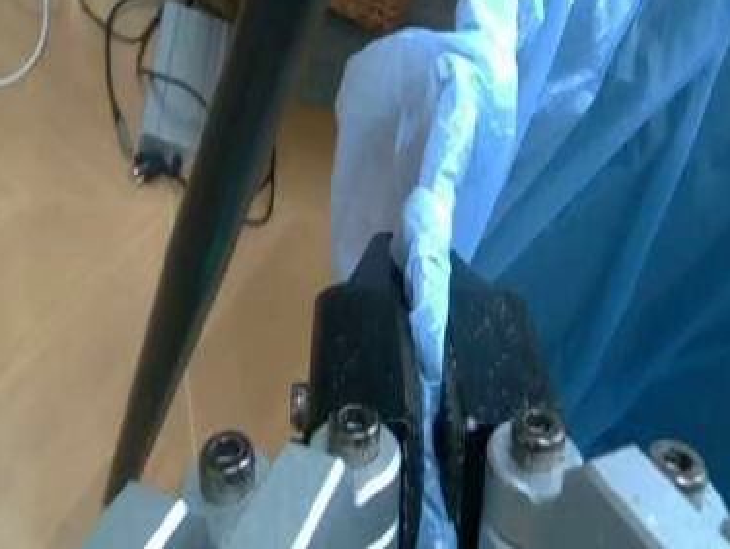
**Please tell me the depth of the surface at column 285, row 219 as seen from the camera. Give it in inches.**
About 41.4 inches from the camera.

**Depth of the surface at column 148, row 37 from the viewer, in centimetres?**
The depth is 109.4 centimetres.

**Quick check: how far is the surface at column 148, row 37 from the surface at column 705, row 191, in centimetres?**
106.1 centimetres

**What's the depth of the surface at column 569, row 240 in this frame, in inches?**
Close to 7.9 inches.

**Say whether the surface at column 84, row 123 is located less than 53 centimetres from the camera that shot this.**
no

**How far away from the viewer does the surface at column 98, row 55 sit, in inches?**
It's roughly 40.7 inches from the lens.

